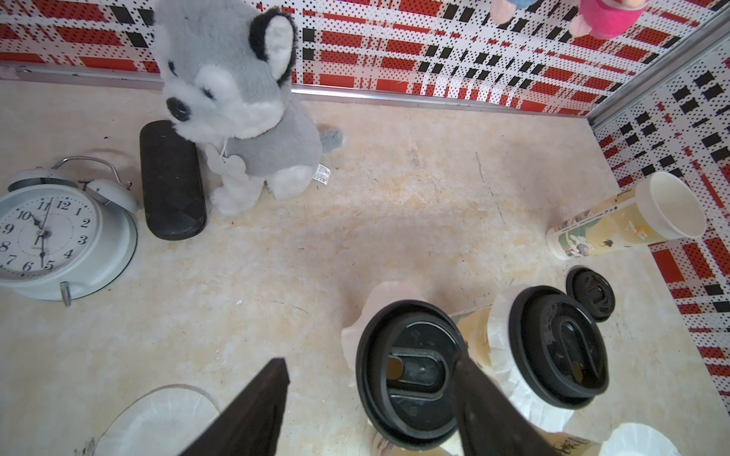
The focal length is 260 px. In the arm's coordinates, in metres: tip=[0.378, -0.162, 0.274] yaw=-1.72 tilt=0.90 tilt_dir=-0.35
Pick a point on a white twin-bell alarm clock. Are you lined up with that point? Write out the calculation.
White twin-bell alarm clock: at (67, 228)
Where the gripper would land if lowered vertically: (320, 351)
Gap right in the picture ~ -0.276 m
Gap up in the picture ~ 0.113 m
Picture right, in the arm's axes = (cos(yaw), sin(yaw)) = (cos(-1.72), sin(-1.72)) = (-0.149, -0.989)
Picture up, in the arm's axes = (-sin(yaw), cos(yaw)) = (0.989, -0.149)
Move = gap right * picture right + gap up * picture up = -0.276 * (-0.149, -0.989) + 0.113 * (0.989, -0.149) = (0.153, 0.256) m
Goal = tip + move = (0.378, -0.162) + (0.153, 0.256) = (0.531, 0.094) m
Distance to move = sqrt(0.153**2 + 0.256**2) = 0.298 m
Lined up (within 0.02 m)? 0.298 >= 0.02, so no
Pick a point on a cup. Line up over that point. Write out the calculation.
Cup: at (657, 212)
Where the gripper would land if lowered vertically: (320, 351)
Gap right in the picture ~ 0.394 m
Gap up in the picture ~ 0.146 m
Picture right, in the arm's axes = (cos(yaw), sin(yaw)) = (cos(-1.72), sin(-1.72)) = (-0.149, -0.989)
Picture up, in the arm's axes = (-sin(yaw), cos(yaw)) = (0.989, -0.149)
Move = gap right * picture right + gap up * picture up = 0.394 * (-0.149, -0.989) + 0.146 * (0.989, -0.149) = (0.086, -0.411) m
Goal = tip + move = (0.378, -0.162) + (0.086, -0.411) = (0.464, -0.573) m
Distance to move = sqrt(0.086**2 + (-0.411)**2) = 0.420 m
Lined up to begin with (within 0.02 m)? 0.420 >= 0.02, so no
